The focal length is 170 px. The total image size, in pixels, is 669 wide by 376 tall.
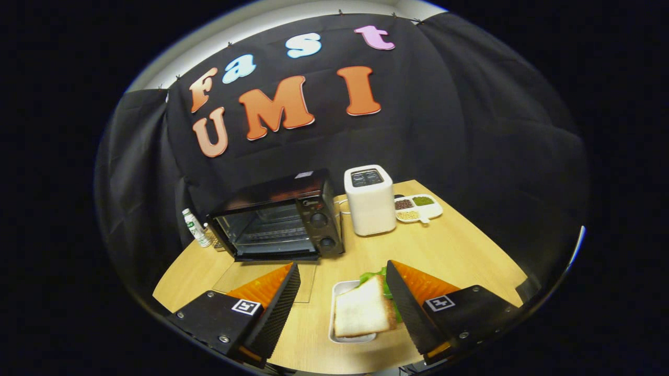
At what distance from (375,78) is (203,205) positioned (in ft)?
4.301

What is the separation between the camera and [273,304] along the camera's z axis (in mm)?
73

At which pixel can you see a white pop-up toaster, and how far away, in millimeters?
(369, 200), 393 millimeters

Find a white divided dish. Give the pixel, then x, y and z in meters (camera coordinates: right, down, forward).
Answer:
(419, 207), at (0.234, 0.043, 0.466)

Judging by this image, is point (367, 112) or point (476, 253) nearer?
point (476, 253)

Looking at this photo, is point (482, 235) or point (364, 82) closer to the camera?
point (482, 235)

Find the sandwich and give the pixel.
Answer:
(364, 311)

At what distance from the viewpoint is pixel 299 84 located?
59.6cm

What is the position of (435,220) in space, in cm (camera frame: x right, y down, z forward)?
(26.2, 8.1, 41.2)

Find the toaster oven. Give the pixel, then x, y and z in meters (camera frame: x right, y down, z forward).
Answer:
(280, 219), at (-0.196, 0.092, 0.537)

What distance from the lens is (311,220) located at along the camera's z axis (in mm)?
329

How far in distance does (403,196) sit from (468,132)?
0.583 m

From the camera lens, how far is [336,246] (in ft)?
1.199

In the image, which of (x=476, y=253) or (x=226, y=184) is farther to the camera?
(x=226, y=184)

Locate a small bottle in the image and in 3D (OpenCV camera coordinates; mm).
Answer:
(194,227), at (-555, 145, 466)

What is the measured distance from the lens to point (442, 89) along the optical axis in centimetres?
56.4

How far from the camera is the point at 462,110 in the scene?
597mm

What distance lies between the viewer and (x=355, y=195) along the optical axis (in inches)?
15.36

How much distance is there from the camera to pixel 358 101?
632 mm

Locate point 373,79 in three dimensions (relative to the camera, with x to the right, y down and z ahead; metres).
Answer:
(0.151, -0.586, 0.582)

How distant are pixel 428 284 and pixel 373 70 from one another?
85.8 cm

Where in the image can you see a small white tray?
[344, 287]

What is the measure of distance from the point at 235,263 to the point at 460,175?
107.8 centimetres
